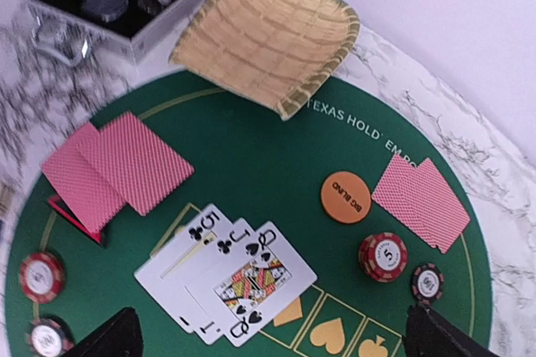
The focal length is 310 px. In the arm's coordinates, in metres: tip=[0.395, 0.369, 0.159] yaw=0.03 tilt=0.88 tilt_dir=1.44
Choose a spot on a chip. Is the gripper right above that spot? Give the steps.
Chip: at (41, 275)
Spot straight below the gripper: (238, 311)
Error right in the image ≈ -0.160 m
Error up in the image ≈ 0.013 m
Image right, in the arm's axes = (cos(yaw), sin(yaw)) = (cos(0.03), sin(0.03)) = (1.000, 0.030)
Image up, in the arm's axes = (-sin(yaw), cos(yaw)) = (-0.030, 1.000)
Move = error right × image right + error up × image up = -0.160 × (1.000, 0.030) + 0.013 × (-0.030, 1.000) = (-0.160, 0.008) m
Target = tip + move = (0.395, 0.369) + (-0.160, 0.008) = (0.235, 0.377) m
Distance to move = √((-0.160)² + 0.008²) = 0.160 m
Lined up (within 0.02 m)? 0.160 ≥ 0.02, so no
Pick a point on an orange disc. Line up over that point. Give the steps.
Orange disc: at (346, 196)
Spot straight below the gripper: (238, 311)
Error right in the image ≈ 0.095 m
Error up in the image ≈ 0.098 m
Image right, in the arm's axes = (cos(yaw), sin(yaw)) = (cos(0.03), sin(0.03)) = (1.000, 0.030)
Image up, in the arm's axes = (-sin(yaw), cos(yaw)) = (-0.030, 1.000)
Move = error right × image right + error up × image up = 0.095 × (1.000, 0.030) + 0.098 × (-0.030, 1.000) = (0.092, 0.101) m
Target = tip + move = (0.395, 0.369) + (0.092, 0.101) = (0.487, 0.470) m
Distance to move = √(0.092² + 0.101²) = 0.137 m
Lined up before moving (within 0.02 m)? 0.137 ≥ 0.02, so no
